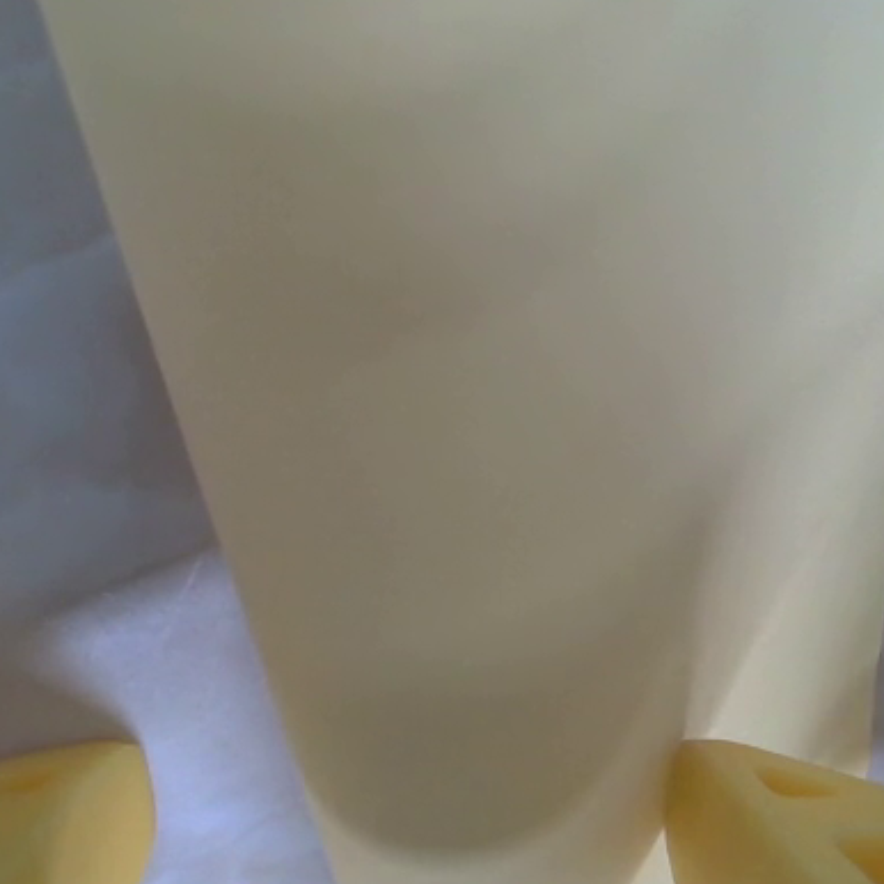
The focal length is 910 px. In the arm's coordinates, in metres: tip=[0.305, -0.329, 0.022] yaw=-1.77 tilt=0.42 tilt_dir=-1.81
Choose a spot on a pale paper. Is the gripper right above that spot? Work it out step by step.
Pale paper: at (530, 207)
Spot straight below the gripper: (379, 729)
Gap right in the picture ~ 0.014 m
Gap up in the picture ~ 0.057 m
Picture right, in the arm's axes = (cos(yaw), sin(yaw)) = (cos(-1.77), sin(-1.77)) = (-0.198, -0.980)
Picture up, in the arm's axes = (-sin(yaw), cos(yaw)) = (0.980, -0.198)
Move = gap right * picture right + gap up * picture up = 0.014 * (-0.198, -0.980) + 0.057 * (0.980, -0.198) = (0.053, -0.025) m
Goal = tip + move = (0.305, -0.329) + (0.053, -0.025) = (0.358, -0.354) m
Distance to move = sqrt(0.053**2 + (-0.025)**2) = 0.059 m
Lined up (within 0.02 m)? 0.059 >= 0.02, so no
